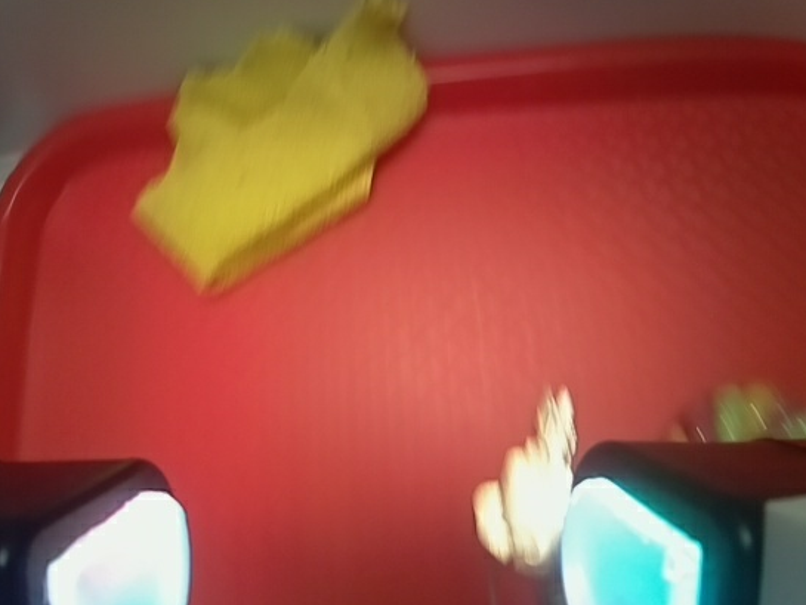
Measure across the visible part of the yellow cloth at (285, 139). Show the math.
True size ≈ 7.7 cm
Edge pixels: (239, 63), (334, 219)
Size in the image = √((334 − 239)² + (219 − 63)²) = 183 px
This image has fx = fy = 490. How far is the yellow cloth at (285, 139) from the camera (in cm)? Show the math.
Distance from the camera = focal length × true size / size in the image = 490 × 7.7 / 183 = 20.6 cm
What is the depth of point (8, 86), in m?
0.207
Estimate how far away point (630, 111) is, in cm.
19.4
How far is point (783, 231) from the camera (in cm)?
17.6
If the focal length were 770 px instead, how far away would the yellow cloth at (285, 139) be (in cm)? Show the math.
Distance from the camera = focal length × true size / size in the image = 770 × 7.7 / 183 = 32.4 cm
